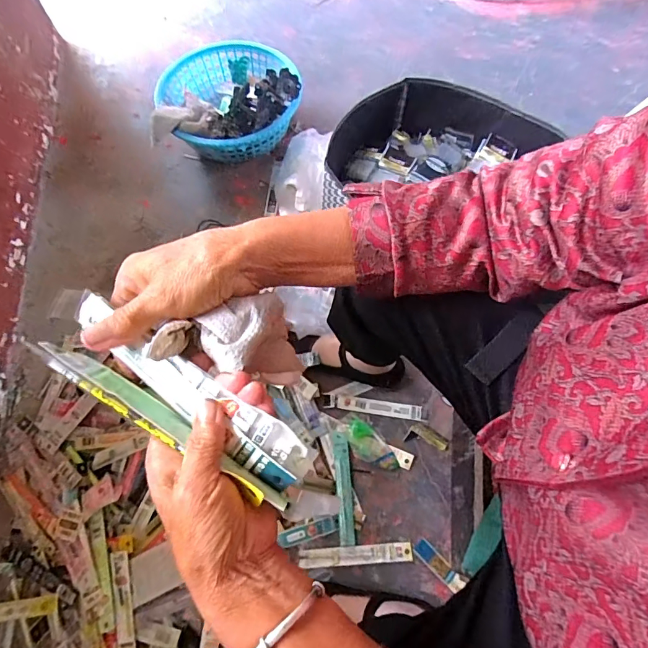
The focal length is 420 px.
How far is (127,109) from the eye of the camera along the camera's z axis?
1122mm

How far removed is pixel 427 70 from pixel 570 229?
1158 millimetres

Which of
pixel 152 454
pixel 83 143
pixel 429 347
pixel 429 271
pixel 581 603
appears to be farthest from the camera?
pixel 83 143

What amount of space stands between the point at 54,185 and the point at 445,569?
117.6 centimetres

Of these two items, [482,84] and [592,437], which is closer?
[592,437]

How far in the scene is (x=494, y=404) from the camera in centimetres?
39.3

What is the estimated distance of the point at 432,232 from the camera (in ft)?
0.972

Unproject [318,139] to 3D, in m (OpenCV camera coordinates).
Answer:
(-0.014, -0.426, 0.965)

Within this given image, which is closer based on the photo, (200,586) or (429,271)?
(200,586)

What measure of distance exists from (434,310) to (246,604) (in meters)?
0.269

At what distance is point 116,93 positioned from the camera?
3.763 ft

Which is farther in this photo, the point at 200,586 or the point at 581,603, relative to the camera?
the point at 200,586

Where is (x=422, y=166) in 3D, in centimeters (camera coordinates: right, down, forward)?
(20.2, -32.2, 85.3)

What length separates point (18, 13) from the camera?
1017 millimetres

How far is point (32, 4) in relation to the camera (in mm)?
1088

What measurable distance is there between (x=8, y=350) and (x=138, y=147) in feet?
1.904

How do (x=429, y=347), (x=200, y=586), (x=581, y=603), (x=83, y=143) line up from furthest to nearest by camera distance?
(x=83, y=143)
(x=429, y=347)
(x=200, y=586)
(x=581, y=603)

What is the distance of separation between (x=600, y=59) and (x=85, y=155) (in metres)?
1.403

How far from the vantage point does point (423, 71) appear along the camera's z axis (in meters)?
1.186

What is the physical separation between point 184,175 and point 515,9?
1097 mm

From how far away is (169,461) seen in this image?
25.2cm

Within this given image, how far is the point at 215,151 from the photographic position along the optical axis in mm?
954

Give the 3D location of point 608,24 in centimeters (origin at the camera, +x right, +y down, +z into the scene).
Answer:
(82.1, -86.6, 120.7)
